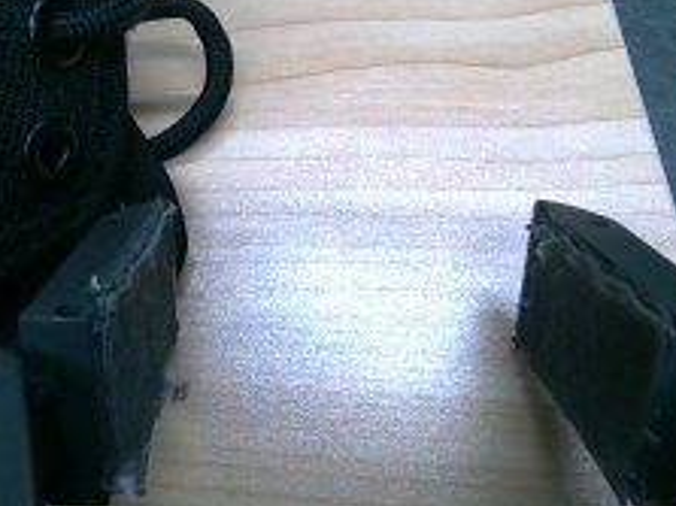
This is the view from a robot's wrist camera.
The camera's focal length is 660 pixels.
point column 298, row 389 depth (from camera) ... 11.9 centimeters
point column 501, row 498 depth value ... 11.3 centimeters
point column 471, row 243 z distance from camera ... 13.0 centimeters
